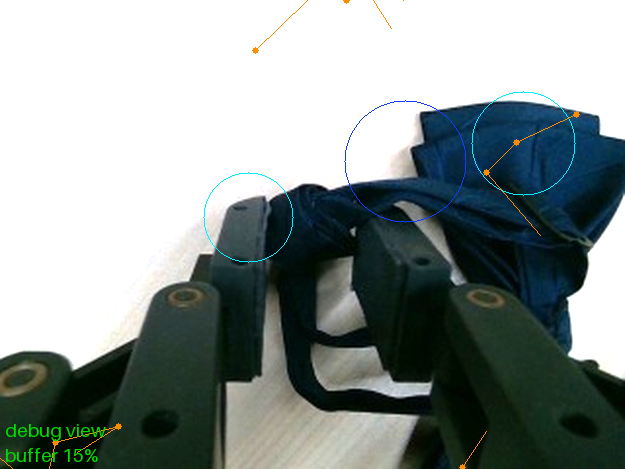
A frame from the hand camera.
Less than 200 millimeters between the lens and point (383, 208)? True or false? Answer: true
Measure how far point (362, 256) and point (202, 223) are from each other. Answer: That's roughly 45 millimeters.
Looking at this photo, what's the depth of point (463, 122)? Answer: About 106 millimeters from the camera.
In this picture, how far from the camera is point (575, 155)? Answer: Looks like 106 millimeters.
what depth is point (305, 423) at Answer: Estimated at 116 millimeters.
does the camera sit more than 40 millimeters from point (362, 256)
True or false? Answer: true
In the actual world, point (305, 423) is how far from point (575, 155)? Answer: They're about 97 millimeters apart.
